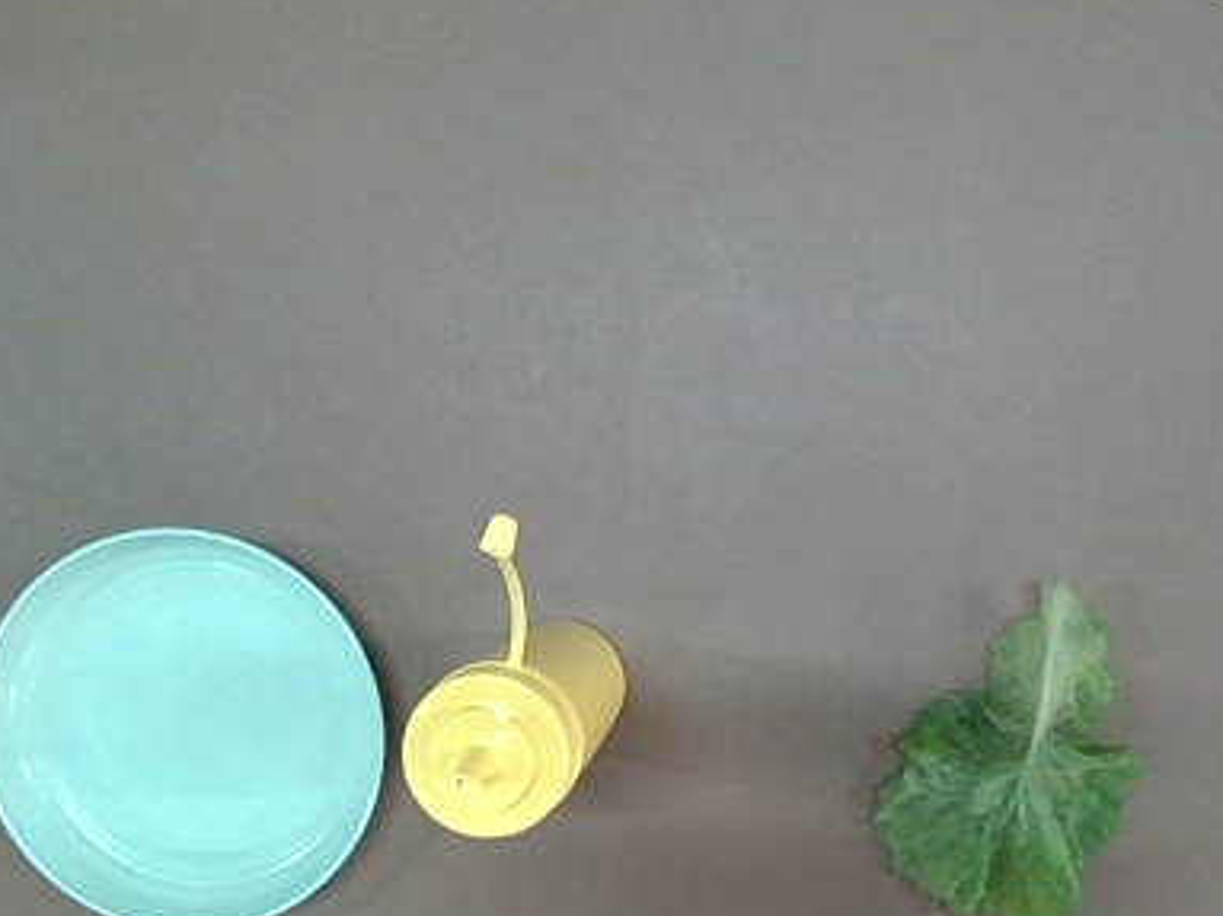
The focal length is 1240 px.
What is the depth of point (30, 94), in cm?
58.5
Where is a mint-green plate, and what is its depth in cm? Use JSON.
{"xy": [180, 697], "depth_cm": 60.4}
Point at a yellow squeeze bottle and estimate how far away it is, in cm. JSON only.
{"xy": [512, 726], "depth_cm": 44.0}
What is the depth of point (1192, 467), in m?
0.60
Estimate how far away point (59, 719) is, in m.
0.60
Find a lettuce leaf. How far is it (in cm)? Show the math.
Position in the image: (1001, 793)
Opposite edges: (920, 886), (1112, 694)
Apparent span = sqrt((1112 - 920)^2 + (886 - 694)^2) = 272 px
Real span ≈ 13.2 cm
Distance from the camera = focal length * real span / apparent span = 1240 * 13.2 / 272 = 60.2 cm
